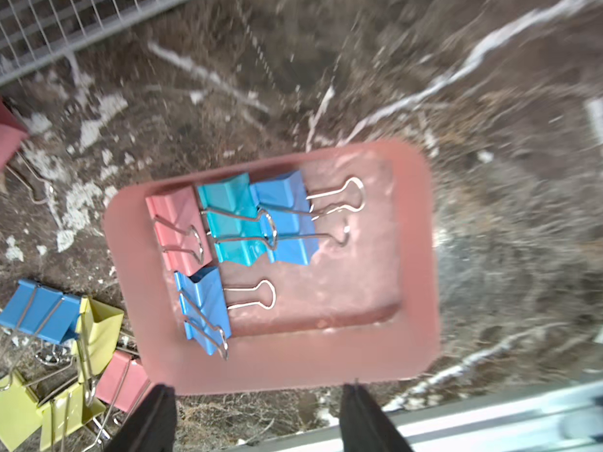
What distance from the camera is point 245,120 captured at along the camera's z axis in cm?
20.1

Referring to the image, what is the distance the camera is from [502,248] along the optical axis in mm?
226

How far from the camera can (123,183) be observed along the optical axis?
0.690ft

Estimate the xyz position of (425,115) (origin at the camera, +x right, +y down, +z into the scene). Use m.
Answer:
(0.072, -0.062, 0.204)

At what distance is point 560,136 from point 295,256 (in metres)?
0.166

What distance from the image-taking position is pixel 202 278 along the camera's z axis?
0.690 feet

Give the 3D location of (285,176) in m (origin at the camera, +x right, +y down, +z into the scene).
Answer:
(-0.011, -0.028, 0.194)

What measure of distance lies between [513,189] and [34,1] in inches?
12.30

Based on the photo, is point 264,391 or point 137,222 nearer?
point 137,222

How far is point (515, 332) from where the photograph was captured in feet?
0.792

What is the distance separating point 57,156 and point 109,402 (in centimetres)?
17.5

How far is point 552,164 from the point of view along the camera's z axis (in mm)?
213

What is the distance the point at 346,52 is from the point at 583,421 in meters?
0.285

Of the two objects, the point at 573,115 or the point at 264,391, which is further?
the point at 264,391

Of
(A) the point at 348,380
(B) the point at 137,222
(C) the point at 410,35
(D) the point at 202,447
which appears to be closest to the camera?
(C) the point at 410,35

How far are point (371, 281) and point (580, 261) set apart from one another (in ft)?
0.414

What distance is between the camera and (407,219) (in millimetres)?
220

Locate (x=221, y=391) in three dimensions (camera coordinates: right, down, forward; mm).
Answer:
(-60, 113, 237)

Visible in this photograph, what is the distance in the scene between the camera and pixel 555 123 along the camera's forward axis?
0.681 feet

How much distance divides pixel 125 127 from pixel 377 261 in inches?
7.35

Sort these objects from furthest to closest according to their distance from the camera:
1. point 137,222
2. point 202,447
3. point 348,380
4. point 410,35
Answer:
1. point 202,447
2. point 348,380
3. point 137,222
4. point 410,35

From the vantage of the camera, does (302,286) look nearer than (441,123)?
No

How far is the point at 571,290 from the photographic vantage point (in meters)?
0.234
